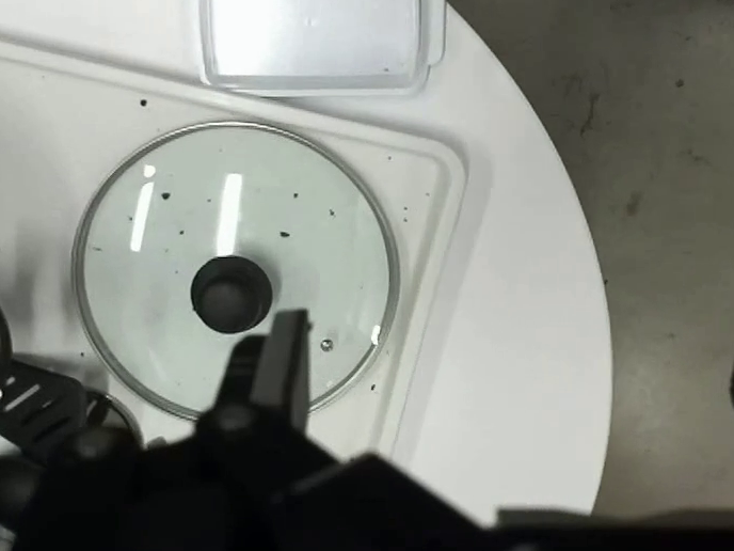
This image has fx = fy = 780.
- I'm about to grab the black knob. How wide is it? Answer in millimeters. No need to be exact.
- 55 mm
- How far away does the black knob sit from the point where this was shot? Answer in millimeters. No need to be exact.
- 550 mm
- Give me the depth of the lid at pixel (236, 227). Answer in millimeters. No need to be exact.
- 590 mm
